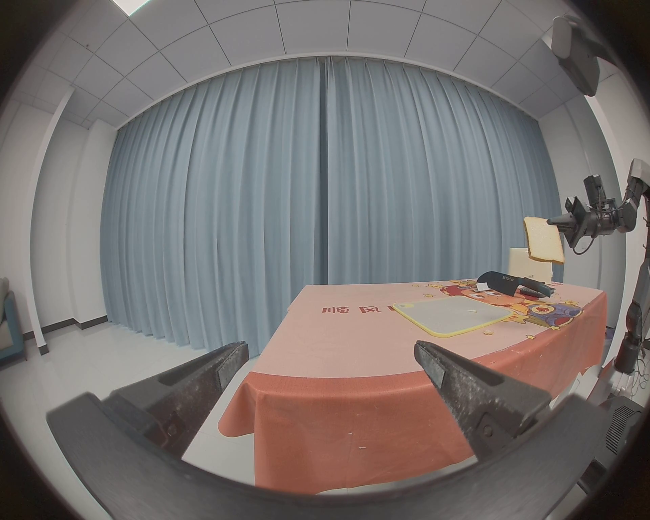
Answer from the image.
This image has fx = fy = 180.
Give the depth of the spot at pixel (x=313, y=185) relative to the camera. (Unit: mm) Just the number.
1186
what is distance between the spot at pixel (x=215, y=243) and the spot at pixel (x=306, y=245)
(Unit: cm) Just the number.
72.5
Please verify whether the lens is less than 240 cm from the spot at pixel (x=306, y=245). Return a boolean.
True
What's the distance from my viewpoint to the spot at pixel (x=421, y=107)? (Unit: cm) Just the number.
116.9
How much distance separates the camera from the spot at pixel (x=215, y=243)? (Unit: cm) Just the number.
124.0
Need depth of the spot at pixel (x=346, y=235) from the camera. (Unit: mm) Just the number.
1225
